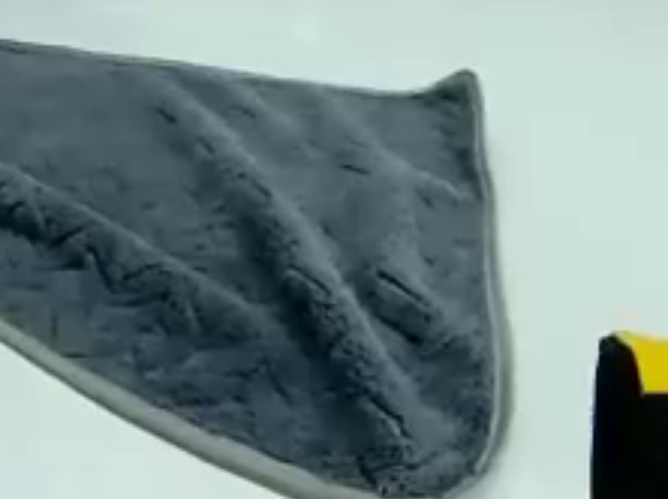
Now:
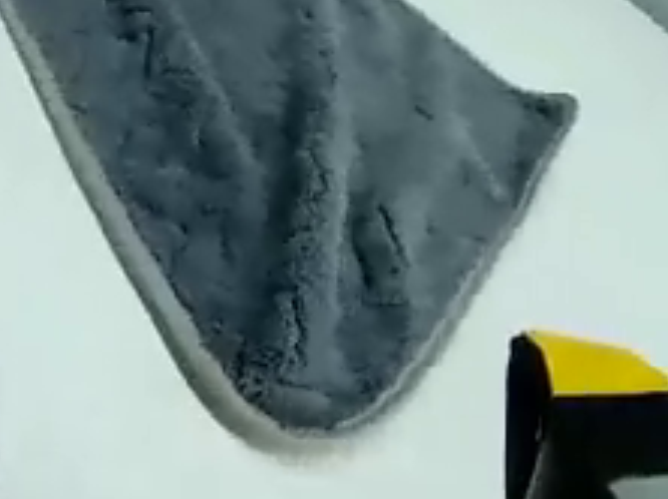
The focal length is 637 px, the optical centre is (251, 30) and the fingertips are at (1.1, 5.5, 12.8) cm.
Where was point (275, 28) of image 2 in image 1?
[183, 173]
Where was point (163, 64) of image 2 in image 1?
[123, 272]
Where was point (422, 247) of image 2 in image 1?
[434, 281]
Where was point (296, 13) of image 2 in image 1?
[196, 151]
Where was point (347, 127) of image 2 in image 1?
[305, 225]
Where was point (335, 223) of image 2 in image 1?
[356, 314]
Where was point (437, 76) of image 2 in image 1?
[344, 127]
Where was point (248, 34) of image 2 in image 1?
[167, 194]
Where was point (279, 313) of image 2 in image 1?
[370, 417]
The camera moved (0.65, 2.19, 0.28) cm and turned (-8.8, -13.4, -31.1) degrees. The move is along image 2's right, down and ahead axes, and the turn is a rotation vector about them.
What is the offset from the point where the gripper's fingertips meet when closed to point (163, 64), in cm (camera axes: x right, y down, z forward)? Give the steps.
Same point in image 1: (123, 272)
Lens distortion: too large to triangulate
Estimated depth ≈ 26.7 cm
Right of the camera = (x - centre x) · depth / focal length = (163 - 251) · 26.7 / 637 = -3.7 cm
Down from the camera = (y - centre y) · depth / focal length = (64 - 30) · 26.7 / 637 = 1.4 cm
Offset = (right, down, depth) - fingertips = (-3.7, 1.4, 26.7) - (1.1, 5.5, 12.8) = (-4.8, -4.1, 13.9) cm
Between the fingers? no
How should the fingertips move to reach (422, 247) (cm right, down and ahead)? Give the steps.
Same point in image 1: (434, 281)
Lens distortion: too large to triangulate
Estimated depth ≈ 24.2 cm
Right of the camera ≈ 7.0 cm
Down from the camera ≈ 8.9 cm
Offset = (right, down, depth) - fingertips = (7.0, 8.9, 24.2) - (1.1, 5.5, 12.8) = (5.9, 3.4, 11.4) cm
Between the fingers? no
